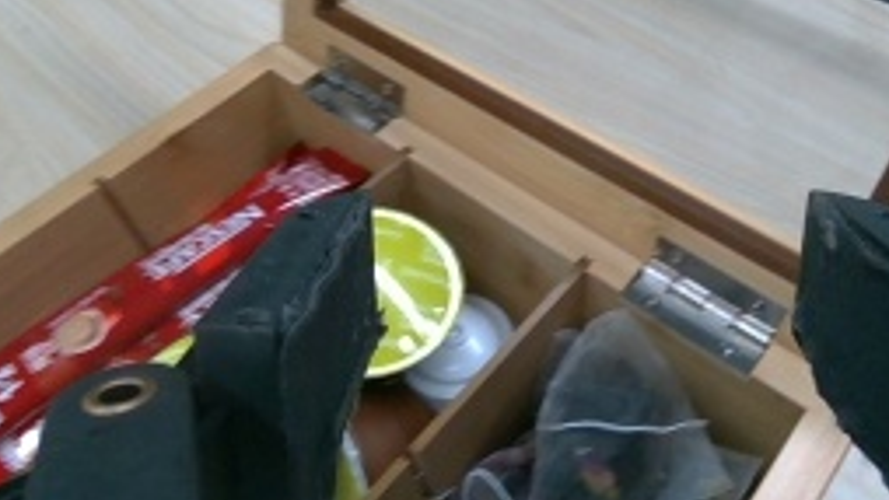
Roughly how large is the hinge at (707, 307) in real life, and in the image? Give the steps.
Actual size ≈ 3.7 cm
Endpoints: (642, 270), (767, 341)
Apparent size = √((767 - 642)² + (341 - 270)²) = 144 px
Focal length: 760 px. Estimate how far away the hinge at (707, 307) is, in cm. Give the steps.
Depth = focal length · actual size / apparent size = 760 · 3.7 / 144 = 19.5 cm
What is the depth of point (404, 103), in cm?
25.1
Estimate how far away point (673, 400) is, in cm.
18.8
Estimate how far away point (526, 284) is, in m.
0.24
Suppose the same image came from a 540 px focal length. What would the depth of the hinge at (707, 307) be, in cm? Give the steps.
Depth = focal length · actual size / apparent size = 540 · 3.7 / 144 = 13.9 cm
